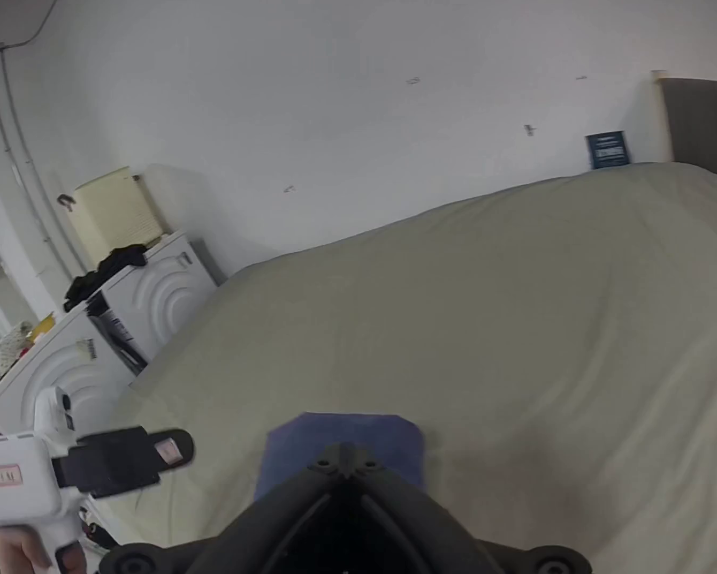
depth reading for pixel 353,106 - 1.02 meters
depth reading for pixel 477,63 - 0.83 meters
depth reading for pixel 382,133 - 1.04 meters
depth reading for pixel 581,511 - 0.17 meters
